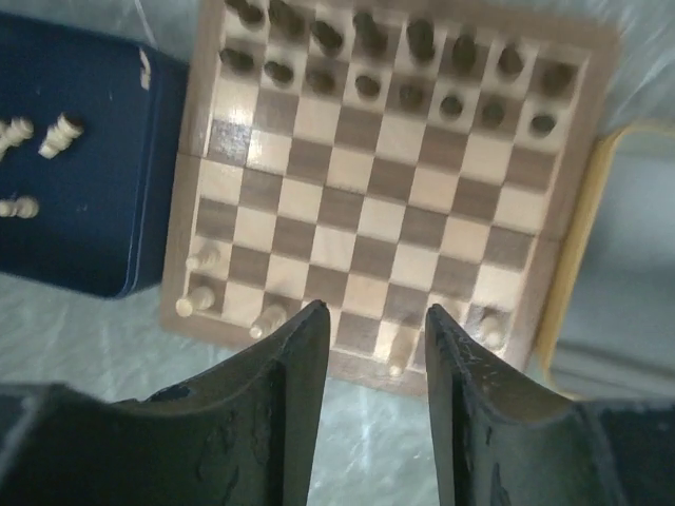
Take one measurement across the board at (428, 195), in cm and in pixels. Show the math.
Real span: about 28.4 cm
Endpoints: (181, 152), (567, 219)
Apparent span = sqrt((567 - 181)^2 + (219 - 152)^2) = 392 px
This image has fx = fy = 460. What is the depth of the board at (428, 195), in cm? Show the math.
Distance from the camera = focal length * real span / apparent span = 460 * 28.4 / 392 = 33.3 cm
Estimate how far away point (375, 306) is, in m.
0.34
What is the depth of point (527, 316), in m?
0.33
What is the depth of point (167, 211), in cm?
34.6
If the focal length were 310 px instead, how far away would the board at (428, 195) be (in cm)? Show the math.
Distance from the camera = focal length * real span / apparent span = 310 * 28.4 / 392 = 22.5 cm
